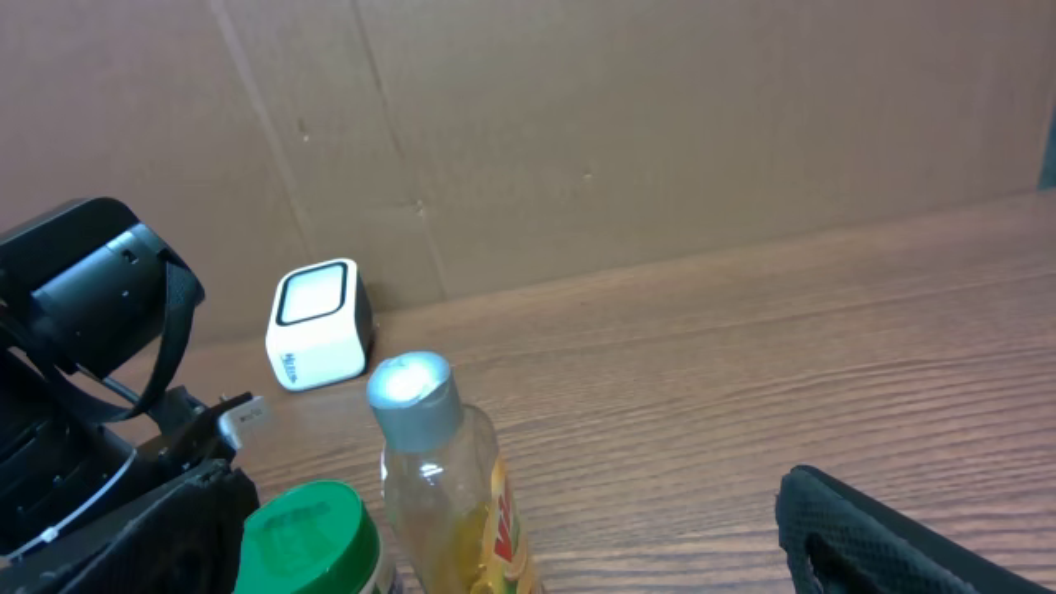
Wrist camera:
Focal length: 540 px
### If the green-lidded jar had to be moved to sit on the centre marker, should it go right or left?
right

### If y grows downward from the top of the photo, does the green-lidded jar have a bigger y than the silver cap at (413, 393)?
yes

